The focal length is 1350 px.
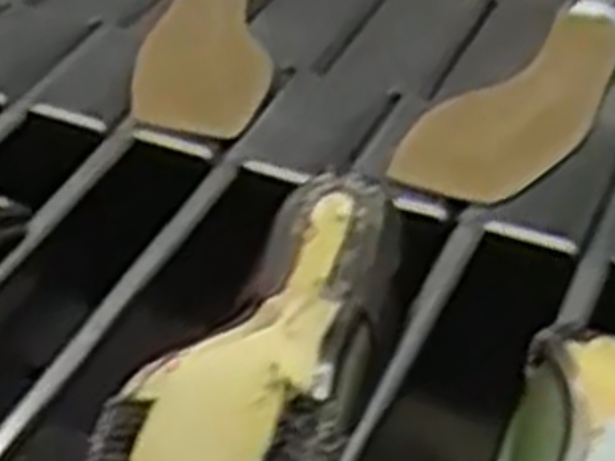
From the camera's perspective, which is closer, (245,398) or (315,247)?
(245,398)

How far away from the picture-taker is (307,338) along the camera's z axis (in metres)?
0.496

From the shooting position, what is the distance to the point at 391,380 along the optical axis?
1.909ft

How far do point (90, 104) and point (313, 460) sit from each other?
33.1 centimetres

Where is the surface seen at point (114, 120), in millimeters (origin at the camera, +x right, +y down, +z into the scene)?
(-104, -59, 718)

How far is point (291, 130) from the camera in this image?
0.718m

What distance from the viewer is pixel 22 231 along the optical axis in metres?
0.628

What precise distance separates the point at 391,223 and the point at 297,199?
0.043 meters

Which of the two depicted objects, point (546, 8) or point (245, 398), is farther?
point (546, 8)

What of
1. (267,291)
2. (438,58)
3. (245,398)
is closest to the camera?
(245,398)

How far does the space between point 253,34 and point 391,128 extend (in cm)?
10.9

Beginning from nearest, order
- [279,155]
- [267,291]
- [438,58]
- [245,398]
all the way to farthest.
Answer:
1. [245,398]
2. [267,291]
3. [279,155]
4. [438,58]

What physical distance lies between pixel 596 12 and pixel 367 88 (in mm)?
138

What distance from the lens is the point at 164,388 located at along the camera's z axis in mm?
488

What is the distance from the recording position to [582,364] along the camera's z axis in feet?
1.657

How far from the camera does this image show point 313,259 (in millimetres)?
565

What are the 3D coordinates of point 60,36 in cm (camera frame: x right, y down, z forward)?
(-14.6, -11.5, 79.1)

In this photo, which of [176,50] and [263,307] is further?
[176,50]

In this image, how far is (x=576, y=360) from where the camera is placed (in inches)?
19.89

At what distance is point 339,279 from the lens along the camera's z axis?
0.544 m

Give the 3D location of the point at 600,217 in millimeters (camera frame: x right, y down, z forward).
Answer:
(141, -7, 668)

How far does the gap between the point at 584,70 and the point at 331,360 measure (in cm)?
33.0

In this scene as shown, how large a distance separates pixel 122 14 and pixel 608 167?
11.91 inches
